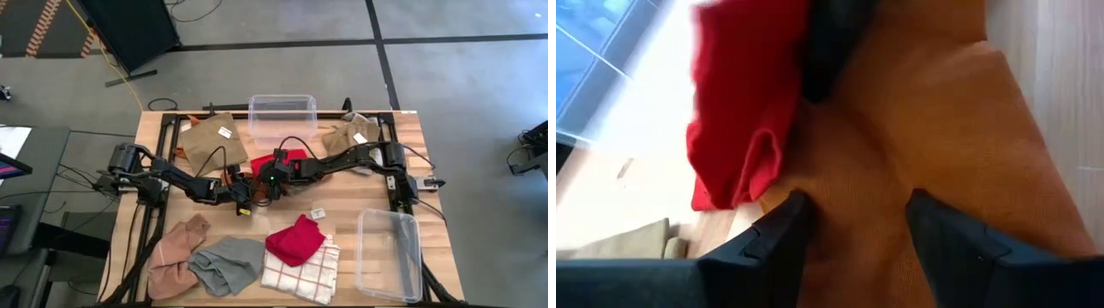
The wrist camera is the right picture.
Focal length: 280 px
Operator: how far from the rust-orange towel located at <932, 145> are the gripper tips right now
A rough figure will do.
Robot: 38 millimetres
